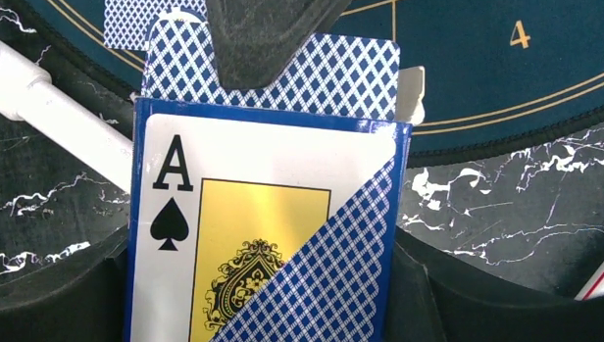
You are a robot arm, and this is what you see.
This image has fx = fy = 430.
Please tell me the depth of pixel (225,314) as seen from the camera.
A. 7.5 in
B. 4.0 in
B.
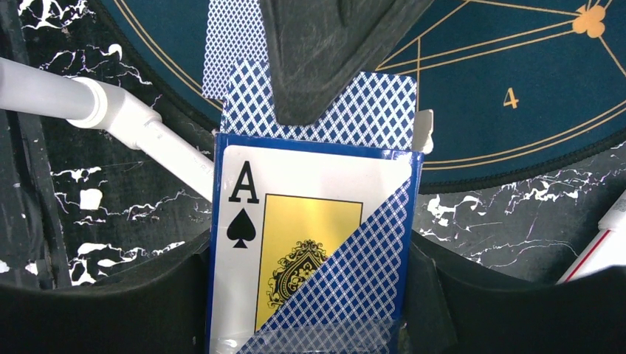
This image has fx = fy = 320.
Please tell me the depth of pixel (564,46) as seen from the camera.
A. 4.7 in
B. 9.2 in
B.
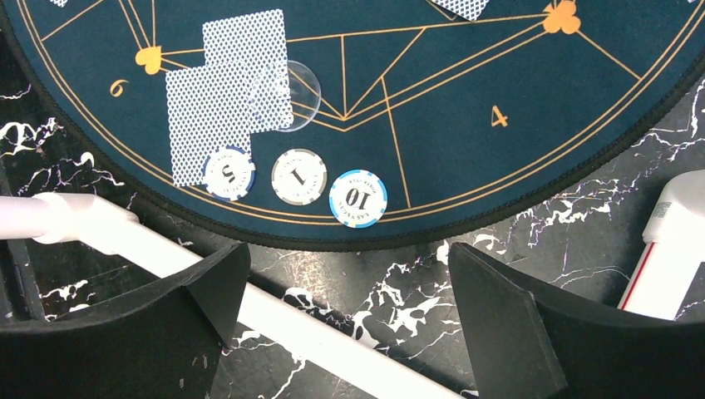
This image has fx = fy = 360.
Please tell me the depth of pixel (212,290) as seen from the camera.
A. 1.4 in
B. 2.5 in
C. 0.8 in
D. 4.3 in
D.
